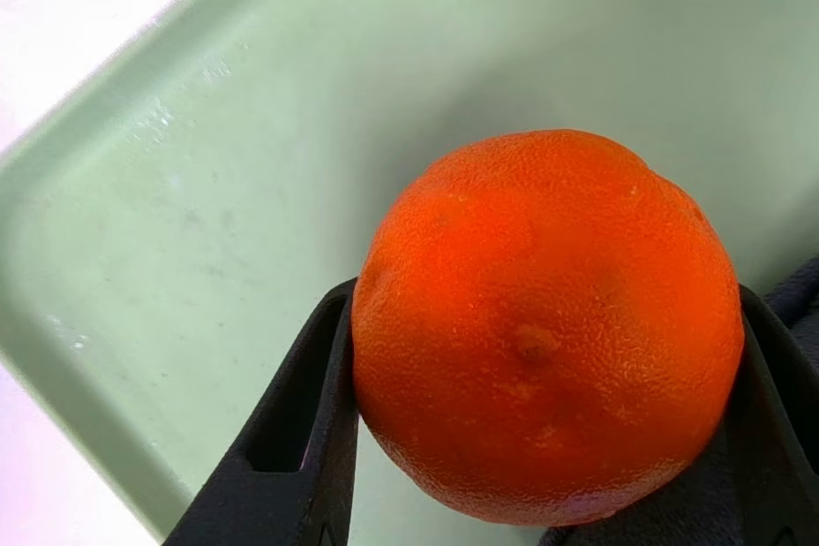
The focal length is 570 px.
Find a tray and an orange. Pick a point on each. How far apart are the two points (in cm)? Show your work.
Tray: pixel (171, 219), depth ~ 15.7 cm
Orange: pixel (547, 314), depth ~ 8.1 cm
Offset across the image ~ 9.9 cm
Depth offset = 15.7 - 8.1 = 7.6 cm
Straight-line distance = sqrt(offset across the image**2 + depth offset**2) = sqrt(9.9**2 + 7.6**2) = 12.5 cm
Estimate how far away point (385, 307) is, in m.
0.089
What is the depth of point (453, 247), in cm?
8.4
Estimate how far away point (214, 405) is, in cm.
16.6
